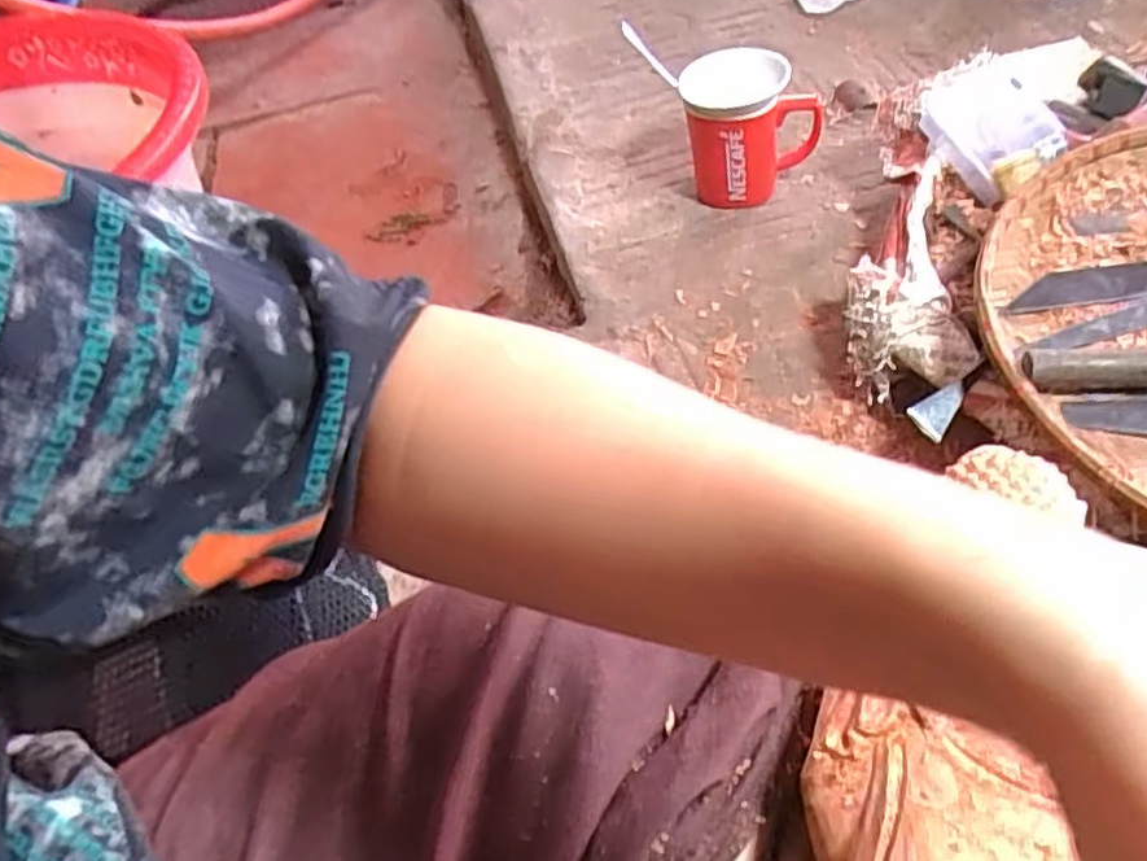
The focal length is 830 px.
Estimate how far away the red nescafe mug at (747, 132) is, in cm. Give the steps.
Edges: (746, 46), (746, 208)
True size ≈ 14.3 cm
Apparent size = 208 − 46 = 162 px
Depth = focal length × true size / apparent size = 830 × 14.3 / 162 = 73.3 cm
